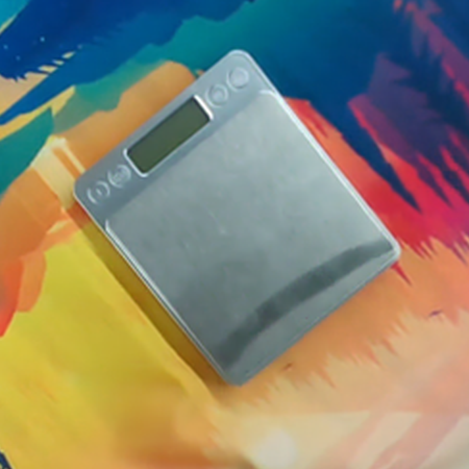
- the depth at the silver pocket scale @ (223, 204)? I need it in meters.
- around 0.418 meters
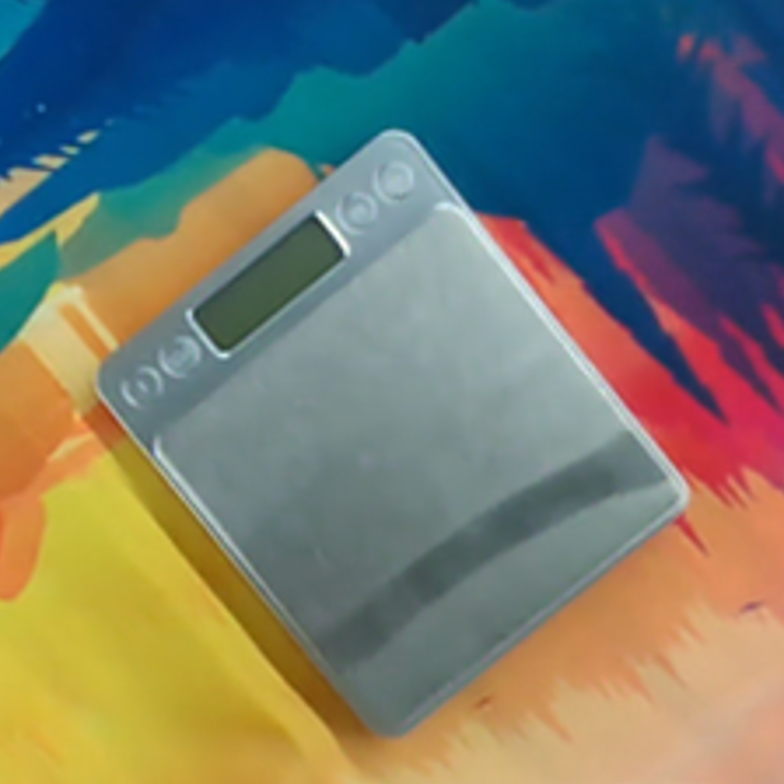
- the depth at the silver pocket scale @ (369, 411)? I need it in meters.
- around 0.420 meters
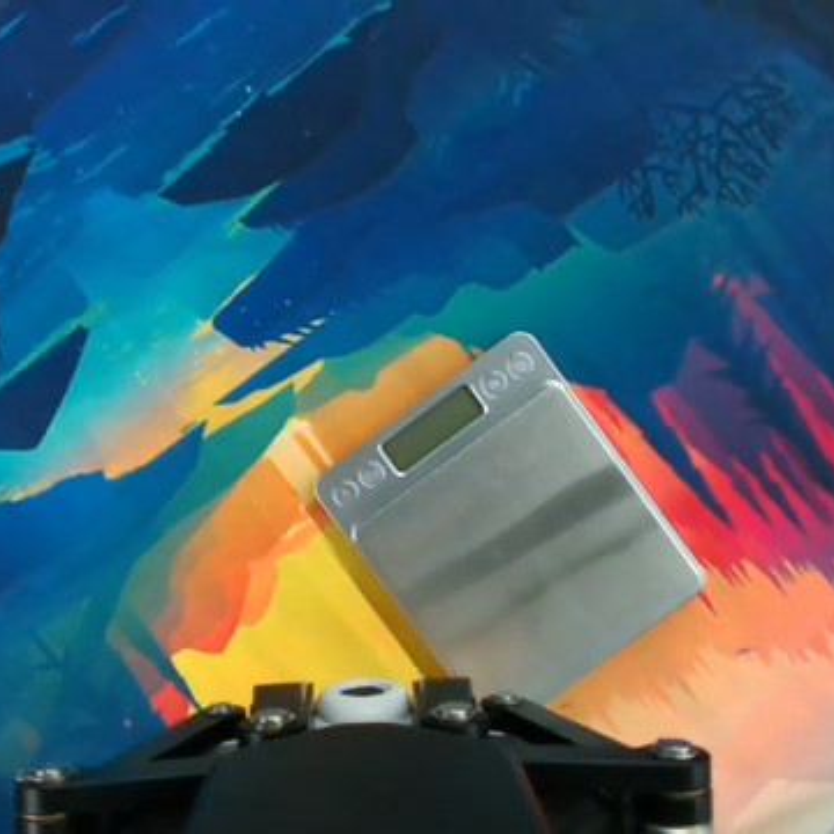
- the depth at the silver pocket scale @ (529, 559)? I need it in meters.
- around 0.419 meters
